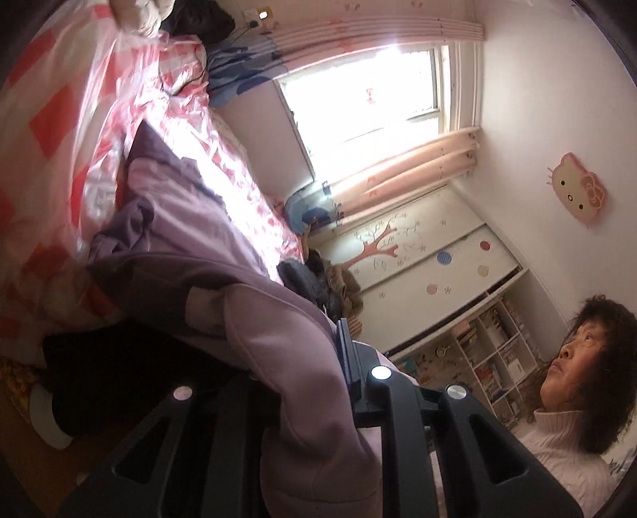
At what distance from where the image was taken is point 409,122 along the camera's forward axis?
5.713 ft

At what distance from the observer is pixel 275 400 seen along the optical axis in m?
0.07

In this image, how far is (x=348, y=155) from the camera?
6.026ft

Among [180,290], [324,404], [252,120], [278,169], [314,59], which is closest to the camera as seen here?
[324,404]

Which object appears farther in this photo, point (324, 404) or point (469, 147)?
point (469, 147)

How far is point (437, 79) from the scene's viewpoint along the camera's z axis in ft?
4.61

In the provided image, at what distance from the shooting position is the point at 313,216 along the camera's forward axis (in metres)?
1.94

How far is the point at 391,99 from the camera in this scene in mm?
1576

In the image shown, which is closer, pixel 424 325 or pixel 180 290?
pixel 180 290

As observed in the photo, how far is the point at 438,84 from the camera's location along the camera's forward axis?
4.727ft

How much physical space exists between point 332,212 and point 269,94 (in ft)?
3.45

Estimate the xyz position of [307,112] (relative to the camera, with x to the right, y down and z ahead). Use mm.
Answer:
(-67, -1114, 1537)

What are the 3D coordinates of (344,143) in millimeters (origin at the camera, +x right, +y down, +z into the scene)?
(215, -969, 1770)

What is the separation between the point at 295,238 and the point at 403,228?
3.370ft

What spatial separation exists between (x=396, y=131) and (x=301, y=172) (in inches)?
35.31

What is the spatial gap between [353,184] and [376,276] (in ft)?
2.55

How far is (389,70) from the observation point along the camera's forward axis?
1.37m

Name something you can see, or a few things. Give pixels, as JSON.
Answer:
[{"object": "white knit sweater", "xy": [565, 454]}, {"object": "bed", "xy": [48, 132]}, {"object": "lilac garment", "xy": [207, 247]}]
